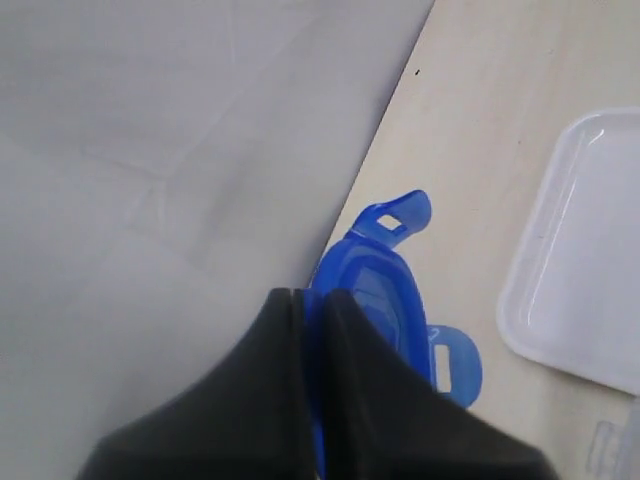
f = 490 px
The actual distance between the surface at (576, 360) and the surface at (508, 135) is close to 7.9 inches.
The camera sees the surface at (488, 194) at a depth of 16.1 inches.
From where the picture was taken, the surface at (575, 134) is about 15.0 inches away.
